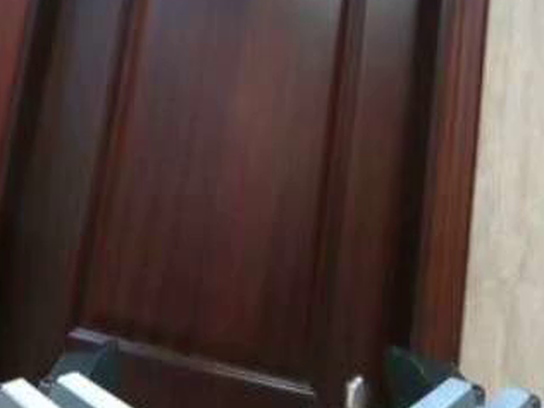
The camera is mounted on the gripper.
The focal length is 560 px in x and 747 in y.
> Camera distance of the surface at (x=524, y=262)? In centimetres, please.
Around 92.0 cm
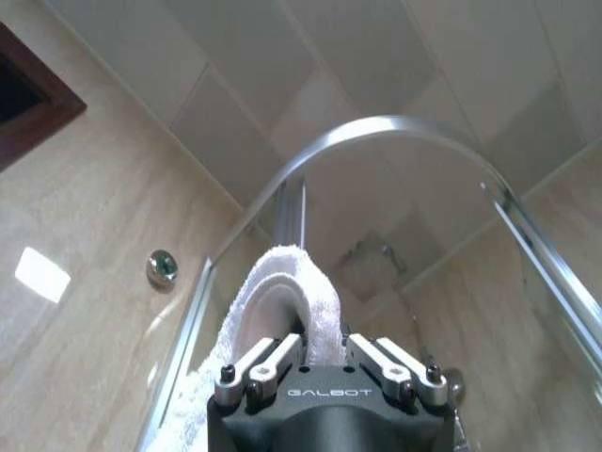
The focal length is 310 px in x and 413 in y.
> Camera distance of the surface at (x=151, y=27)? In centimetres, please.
Around 102.5 cm
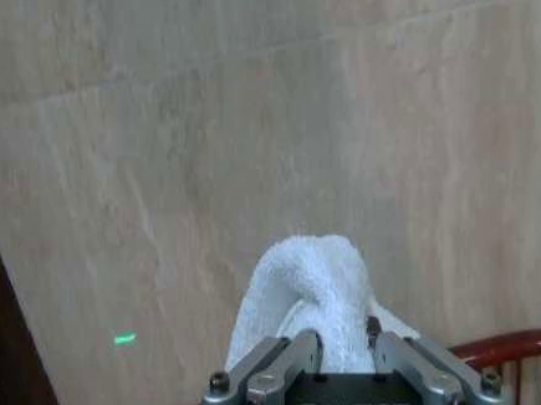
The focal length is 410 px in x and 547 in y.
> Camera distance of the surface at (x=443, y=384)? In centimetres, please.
Around 12.6 cm
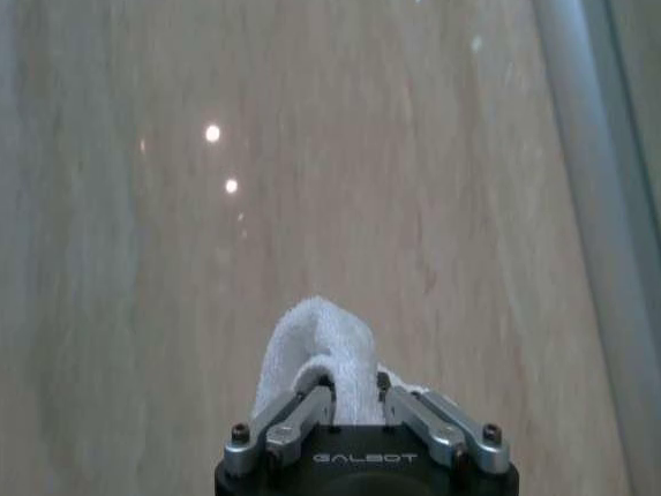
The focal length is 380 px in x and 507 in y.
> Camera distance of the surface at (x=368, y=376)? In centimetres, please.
Around 17.9 cm
